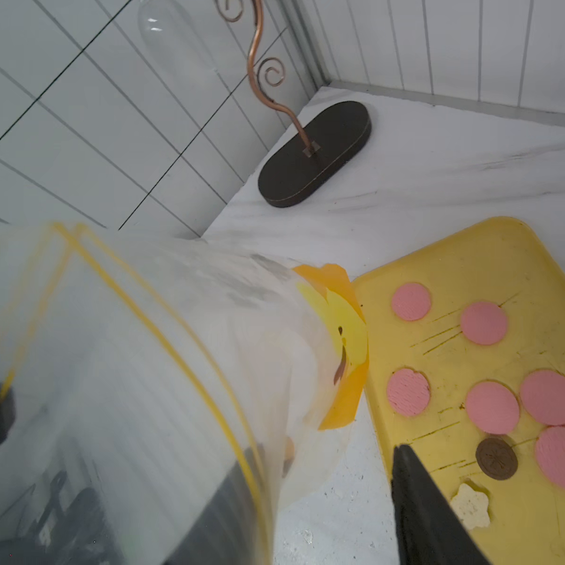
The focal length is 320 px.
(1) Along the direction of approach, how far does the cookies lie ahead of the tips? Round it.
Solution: 6in
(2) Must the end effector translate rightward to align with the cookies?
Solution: Yes
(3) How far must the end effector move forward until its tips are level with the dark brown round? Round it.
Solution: 5in
